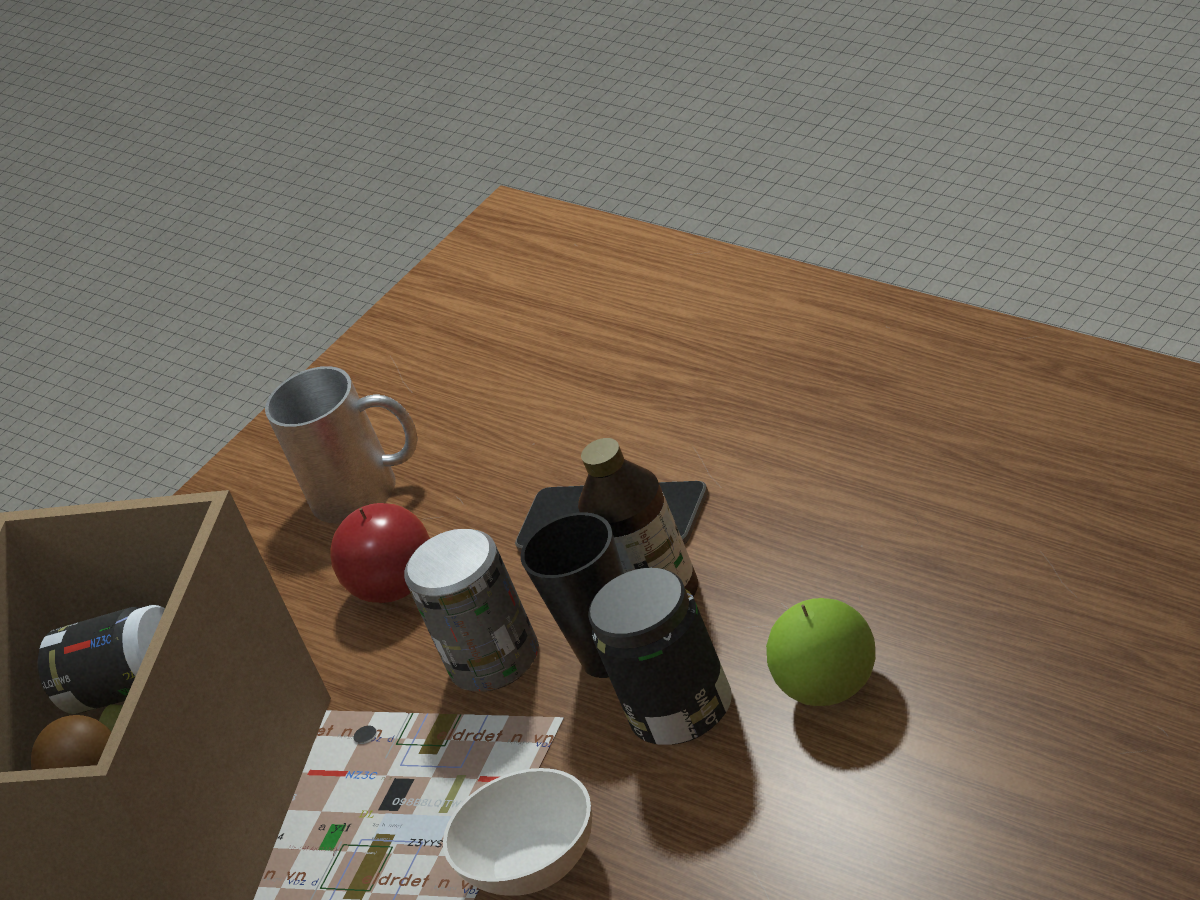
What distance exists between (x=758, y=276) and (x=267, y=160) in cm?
206.2

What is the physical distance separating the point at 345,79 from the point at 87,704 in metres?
2.523

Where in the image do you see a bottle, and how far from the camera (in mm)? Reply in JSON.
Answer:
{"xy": [634, 512], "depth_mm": 3167}

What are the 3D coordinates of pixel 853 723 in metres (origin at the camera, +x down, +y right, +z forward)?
(0.200, 0.185, 3.065)

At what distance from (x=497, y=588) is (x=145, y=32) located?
2827 millimetres

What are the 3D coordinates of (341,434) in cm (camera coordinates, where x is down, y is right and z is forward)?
(-1.3, -21.0, 340.3)

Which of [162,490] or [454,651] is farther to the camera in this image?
[162,490]

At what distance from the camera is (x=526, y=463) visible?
3435 millimetres

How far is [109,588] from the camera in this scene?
3237mm

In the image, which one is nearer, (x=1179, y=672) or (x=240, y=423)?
(x=1179, y=672)

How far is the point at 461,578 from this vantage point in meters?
3.162

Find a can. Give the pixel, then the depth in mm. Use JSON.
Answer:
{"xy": [471, 610], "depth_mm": 3173}

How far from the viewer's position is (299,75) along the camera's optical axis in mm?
5641

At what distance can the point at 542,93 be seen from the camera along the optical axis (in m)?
5.411

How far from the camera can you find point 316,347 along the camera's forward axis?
5.130 metres

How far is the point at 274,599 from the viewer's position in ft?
10.514

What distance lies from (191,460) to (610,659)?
203.4cm

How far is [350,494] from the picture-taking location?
11.268ft

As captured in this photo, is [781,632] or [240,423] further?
[240,423]
